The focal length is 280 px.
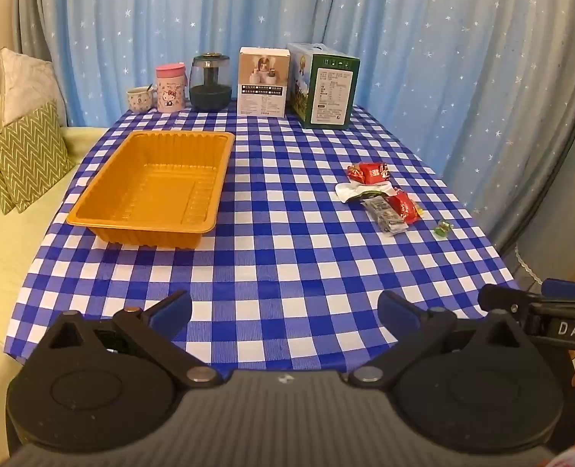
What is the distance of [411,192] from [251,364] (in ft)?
1.516

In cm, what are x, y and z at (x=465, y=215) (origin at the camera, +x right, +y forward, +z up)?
(37.6, 51.5, 3.4)

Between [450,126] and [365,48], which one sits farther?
[450,126]

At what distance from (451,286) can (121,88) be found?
136.0 cm

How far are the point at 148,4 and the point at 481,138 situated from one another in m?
1.457

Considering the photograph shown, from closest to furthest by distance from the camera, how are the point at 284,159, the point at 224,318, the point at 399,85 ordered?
the point at 224,318 → the point at 284,159 → the point at 399,85

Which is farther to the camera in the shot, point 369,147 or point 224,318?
point 369,147

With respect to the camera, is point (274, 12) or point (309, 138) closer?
point (309, 138)

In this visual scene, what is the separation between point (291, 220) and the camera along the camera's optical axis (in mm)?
451

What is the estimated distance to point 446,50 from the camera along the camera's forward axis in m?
0.766

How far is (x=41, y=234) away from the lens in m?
0.751

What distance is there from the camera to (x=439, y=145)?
1.069m

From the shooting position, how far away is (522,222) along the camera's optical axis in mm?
1084

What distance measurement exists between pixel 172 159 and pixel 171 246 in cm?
23.1

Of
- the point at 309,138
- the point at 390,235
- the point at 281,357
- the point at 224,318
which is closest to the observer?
the point at 281,357

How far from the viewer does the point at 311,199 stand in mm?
498

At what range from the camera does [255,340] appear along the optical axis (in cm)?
30.2

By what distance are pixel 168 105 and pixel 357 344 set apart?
0.779m

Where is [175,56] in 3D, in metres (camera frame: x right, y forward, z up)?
(-0.438, 0.892, 0.685)

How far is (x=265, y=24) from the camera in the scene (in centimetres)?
83.3

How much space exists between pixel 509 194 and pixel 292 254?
48.85 inches

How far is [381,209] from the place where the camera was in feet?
1.526

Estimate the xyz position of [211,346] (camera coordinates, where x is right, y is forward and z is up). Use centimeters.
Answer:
(-8.4, 29.0, -12.5)
